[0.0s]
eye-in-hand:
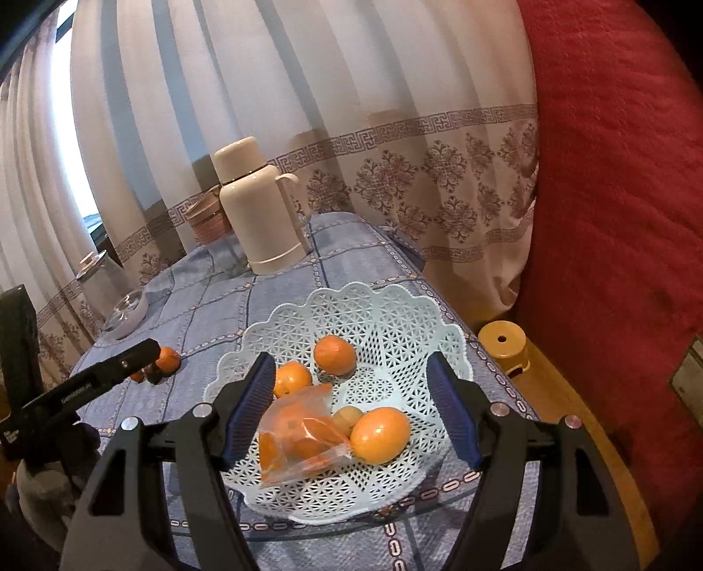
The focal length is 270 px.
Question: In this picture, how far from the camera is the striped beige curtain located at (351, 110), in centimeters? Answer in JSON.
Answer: {"result_cm": 52.7}

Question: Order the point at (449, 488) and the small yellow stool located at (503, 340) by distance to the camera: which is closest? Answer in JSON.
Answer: {"result": "point at (449, 488)"}

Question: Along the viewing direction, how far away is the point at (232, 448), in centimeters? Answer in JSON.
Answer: {"result_cm": 6.5}

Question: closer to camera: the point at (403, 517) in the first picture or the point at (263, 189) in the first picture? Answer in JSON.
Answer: {"result": "point at (403, 517) in the first picture"}

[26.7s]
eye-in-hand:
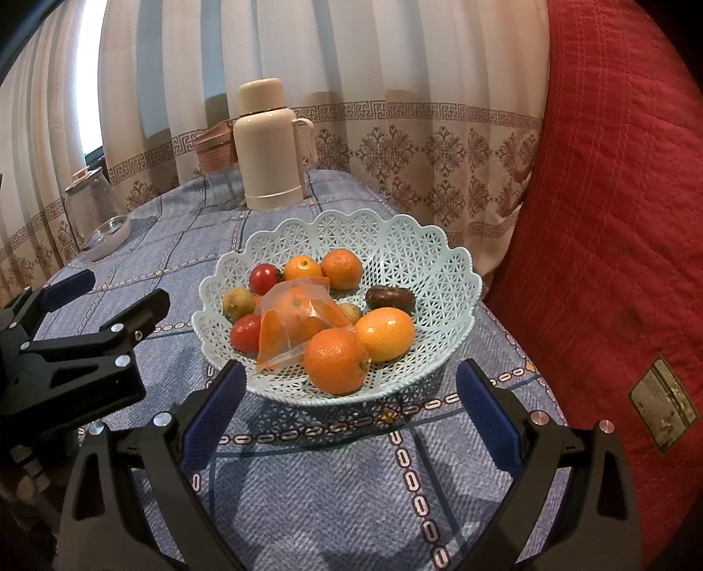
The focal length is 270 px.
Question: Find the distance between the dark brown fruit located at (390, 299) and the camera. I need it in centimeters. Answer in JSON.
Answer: {"result_cm": 20.2}

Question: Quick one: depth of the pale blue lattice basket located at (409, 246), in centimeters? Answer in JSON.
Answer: {"result_cm": 26.0}

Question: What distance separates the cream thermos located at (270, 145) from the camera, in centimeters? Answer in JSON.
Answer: {"result_cm": 40.6}

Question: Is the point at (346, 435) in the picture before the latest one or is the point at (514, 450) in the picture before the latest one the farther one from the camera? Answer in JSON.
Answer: {"result": "point at (346, 435) in the picture before the latest one"}

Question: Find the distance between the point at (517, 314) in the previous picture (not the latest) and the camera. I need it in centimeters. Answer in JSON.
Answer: {"result_cm": 100.5}

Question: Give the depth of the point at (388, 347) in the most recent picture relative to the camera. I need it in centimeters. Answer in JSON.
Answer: {"result_cm": 17.3}

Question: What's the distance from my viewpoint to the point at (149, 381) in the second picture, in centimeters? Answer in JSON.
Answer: {"result_cm": 18.2}

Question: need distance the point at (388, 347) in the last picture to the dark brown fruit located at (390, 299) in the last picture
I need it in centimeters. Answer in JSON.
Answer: {"result_cm": 4.3}

